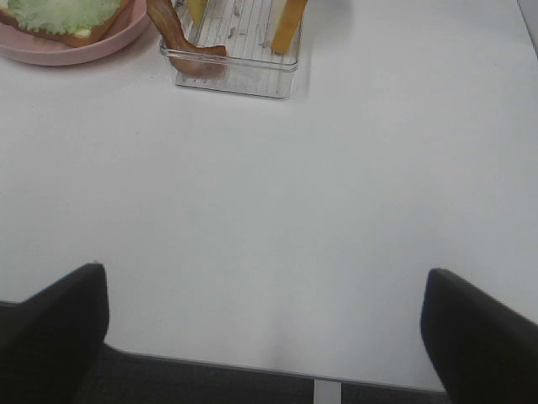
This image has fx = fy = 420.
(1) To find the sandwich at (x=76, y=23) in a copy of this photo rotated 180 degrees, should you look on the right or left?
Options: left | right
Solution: right
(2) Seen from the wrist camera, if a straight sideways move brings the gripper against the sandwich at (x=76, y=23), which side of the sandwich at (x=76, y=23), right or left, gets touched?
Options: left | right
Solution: right
